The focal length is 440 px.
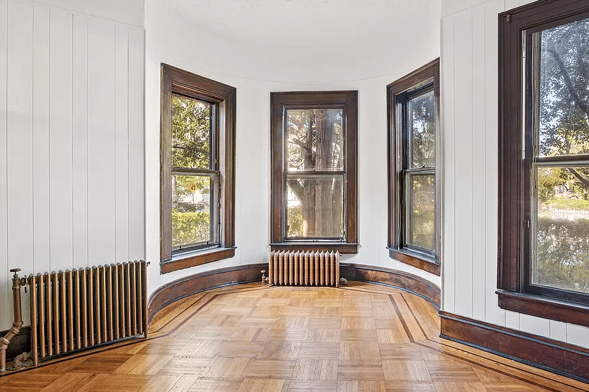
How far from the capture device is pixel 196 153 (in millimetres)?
4890

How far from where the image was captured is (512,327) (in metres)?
2.84

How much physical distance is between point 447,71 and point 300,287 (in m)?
3.05

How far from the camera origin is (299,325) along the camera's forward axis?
12.3 feet

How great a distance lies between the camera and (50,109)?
10.5ft

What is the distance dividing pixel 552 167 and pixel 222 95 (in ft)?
11.6

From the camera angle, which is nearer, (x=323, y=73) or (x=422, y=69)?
(x=422, y=69)

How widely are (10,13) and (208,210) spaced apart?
2.64 meters

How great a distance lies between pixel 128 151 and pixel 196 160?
1342mm

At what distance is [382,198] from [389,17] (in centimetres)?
200

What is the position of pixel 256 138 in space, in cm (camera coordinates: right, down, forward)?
(-45, -70, 539)

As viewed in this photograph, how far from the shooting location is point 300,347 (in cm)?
324

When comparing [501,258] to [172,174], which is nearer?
[501,258]

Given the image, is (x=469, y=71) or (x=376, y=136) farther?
(x=376, y=136)

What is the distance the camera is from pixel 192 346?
333cm

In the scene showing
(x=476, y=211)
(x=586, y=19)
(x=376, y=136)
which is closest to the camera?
(x=586, y=19)

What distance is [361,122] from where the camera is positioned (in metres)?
5.32

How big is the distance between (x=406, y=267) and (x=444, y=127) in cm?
209

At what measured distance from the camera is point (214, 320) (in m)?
3.95

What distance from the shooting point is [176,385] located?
8.78ft

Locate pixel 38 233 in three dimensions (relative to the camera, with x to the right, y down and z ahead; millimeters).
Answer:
(-1742, 252, 3173)

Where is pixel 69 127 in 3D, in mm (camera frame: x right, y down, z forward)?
(-1595, -494, 3277)

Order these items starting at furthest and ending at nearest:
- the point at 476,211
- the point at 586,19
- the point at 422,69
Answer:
1. the point at 422,69
2. the point at 476,211
3. the point at 586,19
